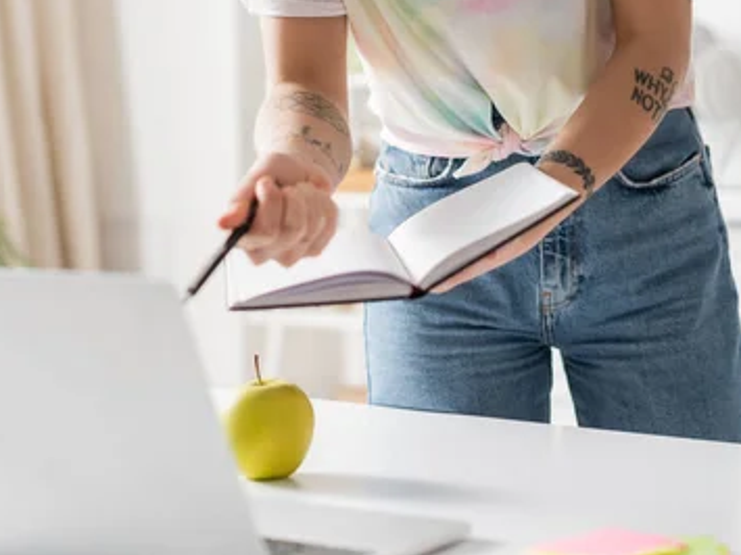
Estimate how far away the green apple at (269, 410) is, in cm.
131.3
